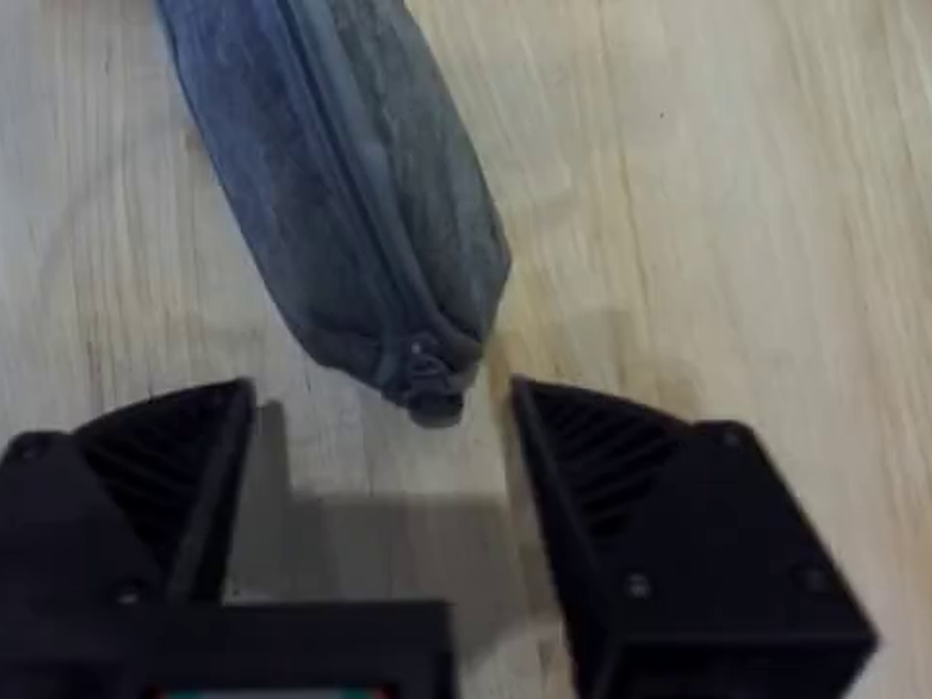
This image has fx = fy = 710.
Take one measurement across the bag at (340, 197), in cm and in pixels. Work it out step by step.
True size: about 7.3 cm
Edges: (248, 236), (468, 143)
Size in pixels = sqrt((468 - 248)^2 + (236 - 143)^2) = 239 px
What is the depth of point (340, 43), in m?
0.17
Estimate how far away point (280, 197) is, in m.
0.20
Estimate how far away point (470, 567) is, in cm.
24.0
